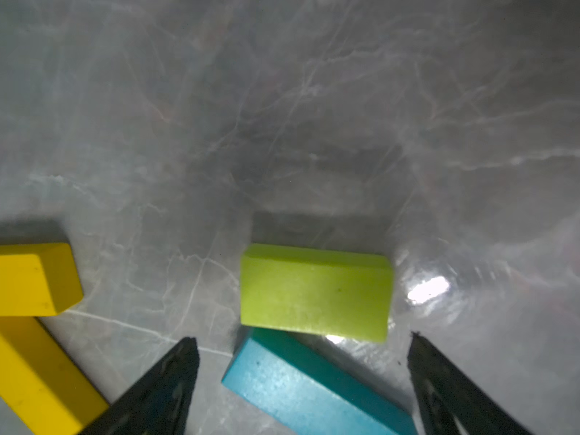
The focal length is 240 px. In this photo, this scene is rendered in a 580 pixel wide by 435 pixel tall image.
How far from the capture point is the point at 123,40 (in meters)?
0.101

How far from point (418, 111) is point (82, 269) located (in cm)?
17.2

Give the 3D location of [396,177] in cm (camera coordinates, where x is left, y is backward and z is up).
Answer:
(-4.3, -9.8, 1.5)

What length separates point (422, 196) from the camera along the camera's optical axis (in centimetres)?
9.8

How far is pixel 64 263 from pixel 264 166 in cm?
10.8

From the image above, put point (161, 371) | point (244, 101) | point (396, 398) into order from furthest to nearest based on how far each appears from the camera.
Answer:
1. point (396, 398)
2. point (244, 101)
3. point (161, 371)

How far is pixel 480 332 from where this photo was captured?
0.352ft

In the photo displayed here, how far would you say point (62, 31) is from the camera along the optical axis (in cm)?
10.4

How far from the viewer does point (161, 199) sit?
0.372 ft

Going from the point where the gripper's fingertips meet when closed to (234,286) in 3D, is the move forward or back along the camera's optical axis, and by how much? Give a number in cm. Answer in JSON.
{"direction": "forward", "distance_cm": 2.2}

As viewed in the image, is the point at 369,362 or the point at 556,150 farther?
the point at 369,362

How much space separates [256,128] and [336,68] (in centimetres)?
3.8

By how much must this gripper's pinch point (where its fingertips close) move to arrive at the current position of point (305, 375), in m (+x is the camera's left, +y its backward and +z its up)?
(-0.005, -0.012, -0.016)

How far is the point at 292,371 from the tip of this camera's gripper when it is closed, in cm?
1.9

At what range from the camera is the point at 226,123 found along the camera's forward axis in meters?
0.102

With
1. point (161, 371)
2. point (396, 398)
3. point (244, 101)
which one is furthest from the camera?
point (396, 398)

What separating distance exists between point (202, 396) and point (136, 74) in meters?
0.151

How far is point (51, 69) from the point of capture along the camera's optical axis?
0.108 m

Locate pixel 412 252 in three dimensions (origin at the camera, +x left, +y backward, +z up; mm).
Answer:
(-52, -104, -14)

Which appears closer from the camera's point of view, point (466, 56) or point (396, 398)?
point (466, 56)

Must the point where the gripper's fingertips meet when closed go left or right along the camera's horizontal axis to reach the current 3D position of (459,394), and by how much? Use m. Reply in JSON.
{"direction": "right", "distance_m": 0.044}

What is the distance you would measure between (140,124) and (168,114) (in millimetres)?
14

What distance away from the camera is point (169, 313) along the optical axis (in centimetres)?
12.6

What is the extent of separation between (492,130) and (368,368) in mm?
109

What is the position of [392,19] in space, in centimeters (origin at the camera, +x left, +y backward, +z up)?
(-3.7, -8.7, 6.7)

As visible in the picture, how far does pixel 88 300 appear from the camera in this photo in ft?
0.428

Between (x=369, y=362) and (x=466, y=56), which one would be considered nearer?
(x=466, y=56)
